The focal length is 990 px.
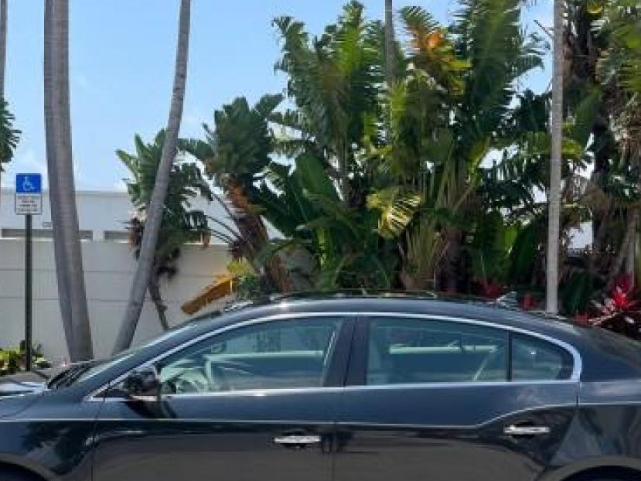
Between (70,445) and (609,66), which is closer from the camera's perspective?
(70,445)

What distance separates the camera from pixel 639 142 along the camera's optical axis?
11084 millimetres

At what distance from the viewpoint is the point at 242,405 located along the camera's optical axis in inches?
188

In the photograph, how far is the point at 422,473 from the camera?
469 cm

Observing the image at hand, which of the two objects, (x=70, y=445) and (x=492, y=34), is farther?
(x=492, y=34)

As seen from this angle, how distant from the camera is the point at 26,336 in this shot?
11.6 m

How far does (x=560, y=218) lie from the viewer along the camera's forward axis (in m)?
11.6

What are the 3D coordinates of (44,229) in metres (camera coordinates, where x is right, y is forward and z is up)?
(-5.78, 20.70, 0.23)

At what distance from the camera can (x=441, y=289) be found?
11.9 meters

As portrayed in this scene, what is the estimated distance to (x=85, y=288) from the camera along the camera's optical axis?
499 inches

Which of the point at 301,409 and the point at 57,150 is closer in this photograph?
the point at 301,409

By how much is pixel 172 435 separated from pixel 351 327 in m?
1.03

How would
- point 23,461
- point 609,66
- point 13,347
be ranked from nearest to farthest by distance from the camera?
point 23,461 → point 609,66 → point 13,347

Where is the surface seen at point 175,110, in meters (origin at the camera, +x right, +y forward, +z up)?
(-1.67, 11.43, 1.49)

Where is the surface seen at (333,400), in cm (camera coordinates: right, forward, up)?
(6, 477, -78)

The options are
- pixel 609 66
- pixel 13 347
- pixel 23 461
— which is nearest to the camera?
pixel 23 461

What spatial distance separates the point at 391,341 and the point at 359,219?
22.5ft

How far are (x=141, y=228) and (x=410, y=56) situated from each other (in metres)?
4.06

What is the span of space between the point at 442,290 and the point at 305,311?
7030 millimetres

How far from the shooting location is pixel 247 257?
1229 cm

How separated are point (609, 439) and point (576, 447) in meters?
0.17

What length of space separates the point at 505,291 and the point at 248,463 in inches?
286

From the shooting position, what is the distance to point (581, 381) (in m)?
4.83
